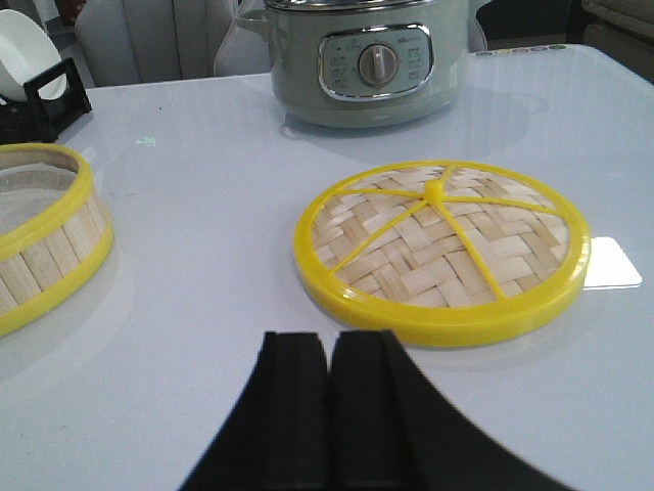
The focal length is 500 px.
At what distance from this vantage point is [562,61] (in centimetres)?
75.4

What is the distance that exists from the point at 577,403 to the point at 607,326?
0.07 metres

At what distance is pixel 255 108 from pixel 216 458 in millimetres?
680

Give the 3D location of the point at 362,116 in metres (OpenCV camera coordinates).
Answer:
(0.043, -0.132, 0.567)

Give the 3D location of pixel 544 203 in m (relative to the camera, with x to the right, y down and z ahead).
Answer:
(0.172, -0.024, 0.396)

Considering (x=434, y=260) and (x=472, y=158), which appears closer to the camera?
(x=434, y=260)

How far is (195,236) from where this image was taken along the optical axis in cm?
45.0

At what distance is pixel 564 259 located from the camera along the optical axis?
0.34 m

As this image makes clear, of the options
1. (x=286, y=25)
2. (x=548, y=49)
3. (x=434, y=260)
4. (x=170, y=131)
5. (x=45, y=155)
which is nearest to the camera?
(x=434, y=260)

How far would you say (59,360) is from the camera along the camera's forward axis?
33.9cm

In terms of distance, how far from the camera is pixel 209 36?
133.9 cm

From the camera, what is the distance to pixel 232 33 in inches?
36.75

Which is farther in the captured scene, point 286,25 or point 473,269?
point 286,25

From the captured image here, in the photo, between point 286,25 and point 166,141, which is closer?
point 286,25

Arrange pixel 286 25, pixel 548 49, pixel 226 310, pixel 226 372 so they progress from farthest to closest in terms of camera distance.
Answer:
pixel 548 49, pixel 286 25, pixel 226 310, pixel 226 372

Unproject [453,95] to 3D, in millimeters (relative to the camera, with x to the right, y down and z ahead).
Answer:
(153, -163, 599)

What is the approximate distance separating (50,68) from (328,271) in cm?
55.5

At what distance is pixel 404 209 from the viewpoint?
382mm

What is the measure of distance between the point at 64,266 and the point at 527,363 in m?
0.34

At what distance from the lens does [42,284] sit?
0.38m

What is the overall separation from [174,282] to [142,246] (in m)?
0.07

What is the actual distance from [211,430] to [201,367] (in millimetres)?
47

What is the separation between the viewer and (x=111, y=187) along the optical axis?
550 mm
